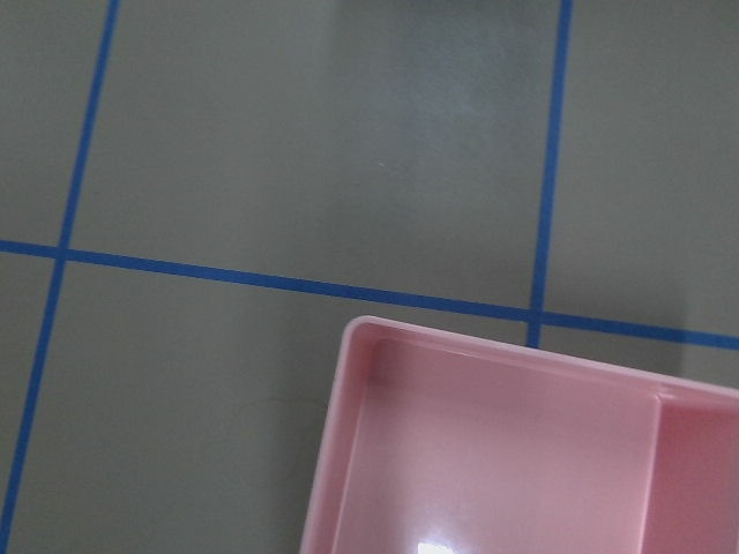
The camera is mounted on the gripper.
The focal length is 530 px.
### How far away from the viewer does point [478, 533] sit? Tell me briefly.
The estimated depth of point [478, 533] from the camera is 40.2cm.

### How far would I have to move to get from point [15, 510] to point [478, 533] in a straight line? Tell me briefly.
The distance separating point [15, 510] and point [478, 533] is roughly 37.9cm.

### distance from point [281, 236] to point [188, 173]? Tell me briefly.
The Euclidean distance from point [281, 236] to point [188, 173] measures 10.1cm.

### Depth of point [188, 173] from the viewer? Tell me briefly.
The camera sees point [188, 173] at a depth of 46.4cm.

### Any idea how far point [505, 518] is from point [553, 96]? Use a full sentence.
A straight line from point [505, 518] to point [553, 96] would be 33.9cm long.

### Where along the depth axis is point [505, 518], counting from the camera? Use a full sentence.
Seen from the camera, point [505, 518] lies at a depth of 40.2cm.

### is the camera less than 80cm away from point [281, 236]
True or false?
true

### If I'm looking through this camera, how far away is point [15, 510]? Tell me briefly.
The image puts point [15, 510] at a depth of 44.2cm.

